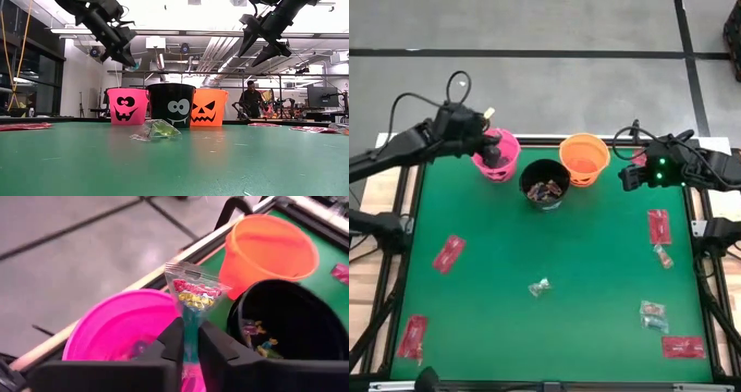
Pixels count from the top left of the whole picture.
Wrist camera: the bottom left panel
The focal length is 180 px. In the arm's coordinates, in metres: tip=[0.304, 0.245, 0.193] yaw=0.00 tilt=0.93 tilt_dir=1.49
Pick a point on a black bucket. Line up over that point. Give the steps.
Black bucket: pixel (283, 326)
Spot straight below the gripper: (191, 326)
Offset right in the image ≈ 0.191 m
Offset up in the image ≈ 0.075 m
Image right, in the arm's axes = (cos(yaw), sin(yaw)) = (cos(0.00), sin(0.00)) = (1.000, 0.000)
Image up, in the arm's axes = (-sin(yaw), cos(yaw)) = (0.000, 1.000)
Move = offset right * image right + offset up * image up = 0.191 * (1.000, 0.000) + 0.075 * (0.000, 1.000) = (0.191, 0.075) m
Target = tip + move = (0.304, 0.245) + (0.191, 0.075) = (0.495, 0.320) m
Distance to move = sqrt(0.191^2 + 0.075^2) = 0.205 m
Already lined up (within 0.02 m)? 0.205 >= 0.02, so no
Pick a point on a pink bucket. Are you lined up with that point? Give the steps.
Pink bucket: pixel (122, 324)
Spot straight below the gripper: (191, 326)
Offset right in the image ≈ -0.072 m
Offset up in the image ≈ 0.060 m
Image right, in the arm's axes = (cos(yaw), sin(yaw)) = (cos(0.00), sin(0.00)) = (1.000, 0.000)
Image up, in the arm's axes = (-sin(yaw), cos(yaw)) = (0.000, 1.000)
Move = offset right * image right + offset up * image up = -0.072 * (1.000, 0.000) + 0.060 * (0.000, 1.000) = (-0.072, 0.060) m
Target = tip + move = (0.304, 0.245) + (-0.072, 0.060) = (0.232, 0.305) m
Distance to move = sqrt((-0.072)^2 + 0.060^2) = 0.094 m
Lined up (within 0.02 m)? 0.094 >= 0.02, so no
